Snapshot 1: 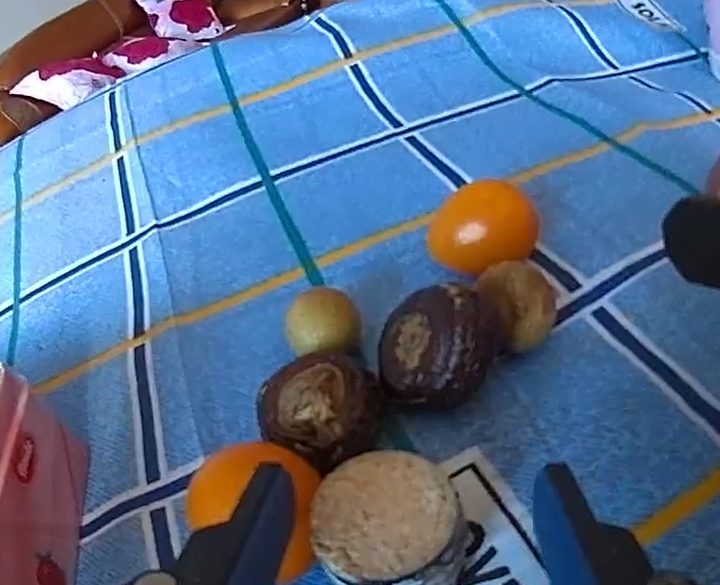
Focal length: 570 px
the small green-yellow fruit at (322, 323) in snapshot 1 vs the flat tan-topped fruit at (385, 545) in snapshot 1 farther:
The small green-yellow fruit.
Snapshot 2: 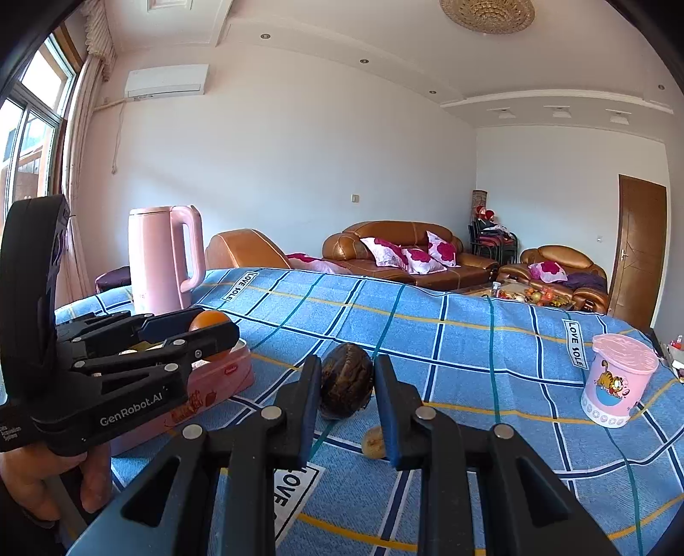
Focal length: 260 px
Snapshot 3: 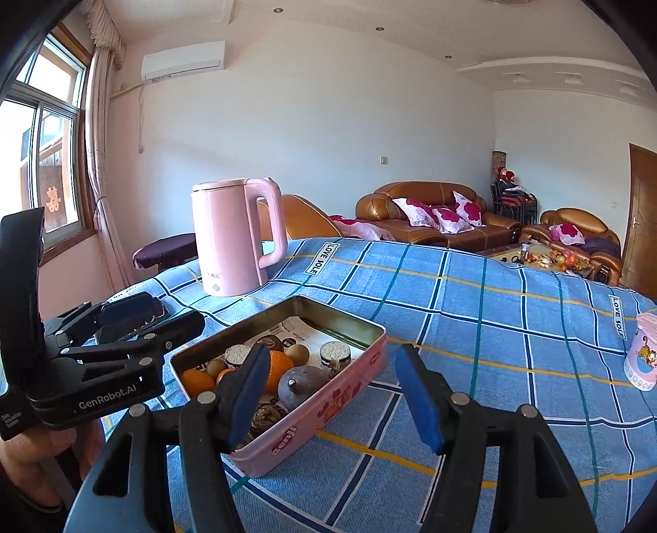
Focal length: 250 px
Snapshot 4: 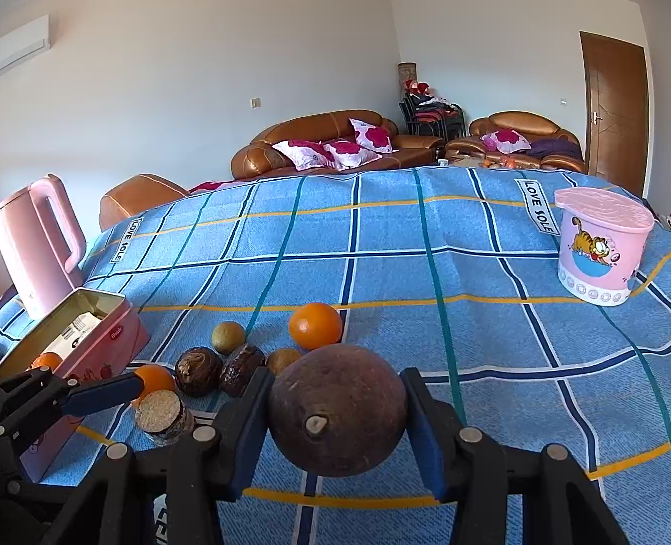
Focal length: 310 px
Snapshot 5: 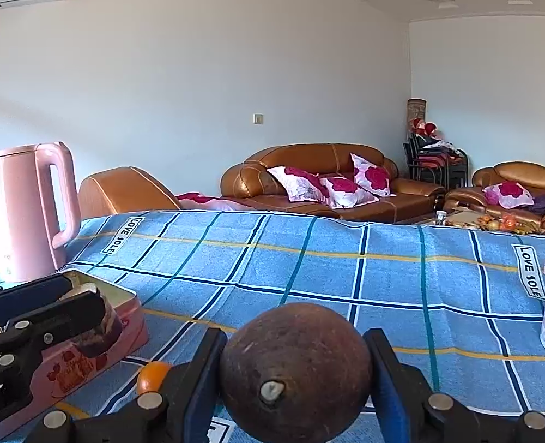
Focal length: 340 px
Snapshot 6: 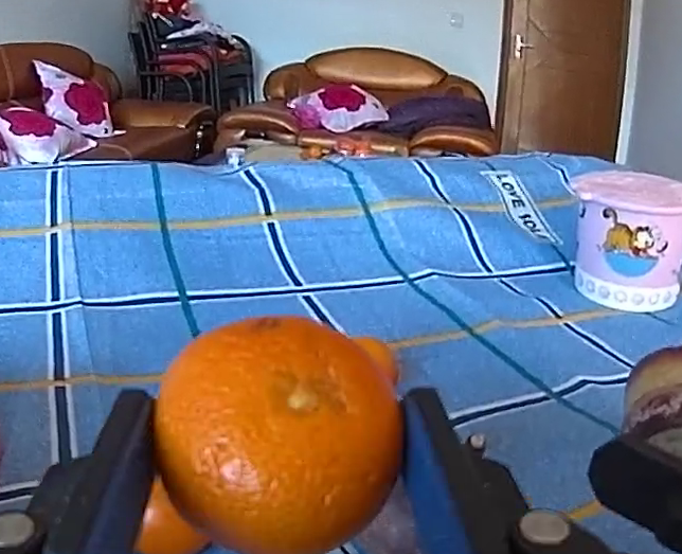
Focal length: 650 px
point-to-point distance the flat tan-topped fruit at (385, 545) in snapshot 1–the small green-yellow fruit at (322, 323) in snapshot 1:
9 centimeters.
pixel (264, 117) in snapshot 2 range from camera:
215 centimeters.
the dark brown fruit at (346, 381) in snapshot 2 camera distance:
11 centimeters.
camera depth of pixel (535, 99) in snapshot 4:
272 centimeters.
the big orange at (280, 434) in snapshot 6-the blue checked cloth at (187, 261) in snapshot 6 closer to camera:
The big orange.
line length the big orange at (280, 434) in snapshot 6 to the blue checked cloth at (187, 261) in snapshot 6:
33 centimeters.
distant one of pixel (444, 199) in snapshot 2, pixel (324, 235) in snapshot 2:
Pixel (444, 199) in snapshot 2.
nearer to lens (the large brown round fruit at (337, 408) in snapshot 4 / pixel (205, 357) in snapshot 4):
The large brown round fruit at (337, 408) in snapshot 4.
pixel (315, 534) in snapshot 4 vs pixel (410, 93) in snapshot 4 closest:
Pixel (315, 534) in snapshot 4.
